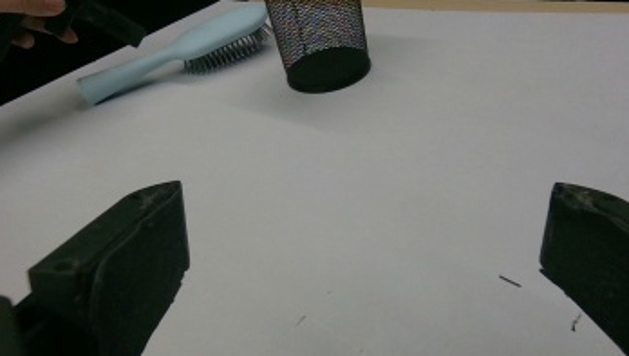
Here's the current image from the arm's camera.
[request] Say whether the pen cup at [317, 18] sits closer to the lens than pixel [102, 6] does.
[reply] yes
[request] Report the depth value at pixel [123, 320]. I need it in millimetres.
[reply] 65 millimetres
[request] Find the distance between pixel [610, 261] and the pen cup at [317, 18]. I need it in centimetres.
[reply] 28 centimetres
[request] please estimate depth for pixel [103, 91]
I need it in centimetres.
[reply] 45 centimetres
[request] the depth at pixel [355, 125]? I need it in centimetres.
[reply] 31 centimetres
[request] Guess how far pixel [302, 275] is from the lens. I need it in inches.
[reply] 8 inches
